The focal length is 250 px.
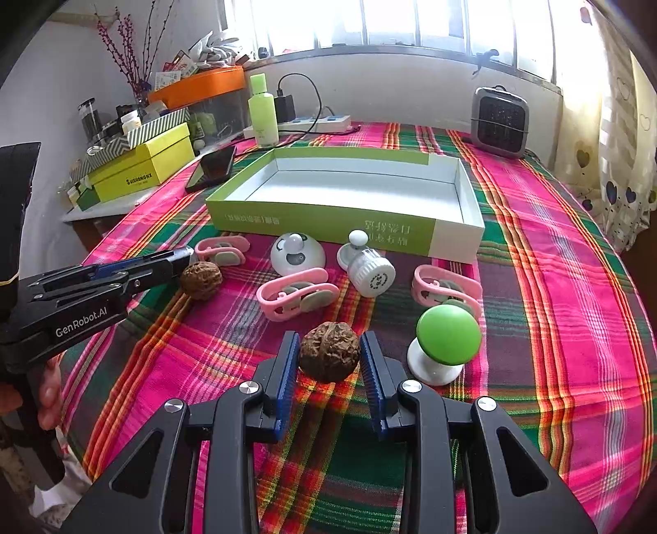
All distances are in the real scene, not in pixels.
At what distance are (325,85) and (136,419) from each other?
78.4 cm

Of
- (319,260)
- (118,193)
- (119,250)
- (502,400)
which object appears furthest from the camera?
(118,193)

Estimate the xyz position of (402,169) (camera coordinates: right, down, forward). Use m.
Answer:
(0.091, -0.129, 0.276)

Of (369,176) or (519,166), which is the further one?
(519,166)

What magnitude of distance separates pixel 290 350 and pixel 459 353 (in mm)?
75

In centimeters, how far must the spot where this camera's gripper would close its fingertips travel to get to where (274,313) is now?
4.3

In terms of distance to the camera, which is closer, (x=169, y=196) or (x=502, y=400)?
(x=502, y=400)

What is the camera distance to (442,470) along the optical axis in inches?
1.65

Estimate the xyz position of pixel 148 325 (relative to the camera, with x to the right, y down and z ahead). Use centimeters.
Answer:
(-14.3, 4.0, 16.4)

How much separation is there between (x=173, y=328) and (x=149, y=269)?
0.047 m

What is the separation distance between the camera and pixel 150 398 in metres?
0.120

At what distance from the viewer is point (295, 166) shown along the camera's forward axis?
12.57 inches

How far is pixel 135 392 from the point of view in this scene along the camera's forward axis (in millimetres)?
122

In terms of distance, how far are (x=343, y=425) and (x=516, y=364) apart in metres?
0.109

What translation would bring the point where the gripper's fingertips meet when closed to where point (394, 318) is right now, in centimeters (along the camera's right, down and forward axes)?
(4.1, -1.0, 2.2)

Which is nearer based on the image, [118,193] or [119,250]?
[119,250]

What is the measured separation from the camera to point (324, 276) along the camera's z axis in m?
0.167

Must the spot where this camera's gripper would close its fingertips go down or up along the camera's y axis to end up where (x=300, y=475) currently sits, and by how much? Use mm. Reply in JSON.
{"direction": "down", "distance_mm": 58}

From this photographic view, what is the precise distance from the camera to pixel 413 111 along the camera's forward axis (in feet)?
1.809

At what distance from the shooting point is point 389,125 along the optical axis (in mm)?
504

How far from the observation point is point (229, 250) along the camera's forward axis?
0.623 feet

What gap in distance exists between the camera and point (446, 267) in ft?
0.580

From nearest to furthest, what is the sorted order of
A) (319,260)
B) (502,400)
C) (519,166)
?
(502,400) → (319,260) → (519,166)

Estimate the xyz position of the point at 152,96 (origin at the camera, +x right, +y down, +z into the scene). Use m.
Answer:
(-0.507, -0.524, 0.462)

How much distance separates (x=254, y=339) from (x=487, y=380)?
14.2 cm

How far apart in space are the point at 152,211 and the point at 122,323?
22.4 centimetres

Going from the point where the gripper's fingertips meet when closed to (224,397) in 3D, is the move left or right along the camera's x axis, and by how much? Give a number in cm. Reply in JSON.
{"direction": "left", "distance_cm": 3.4}
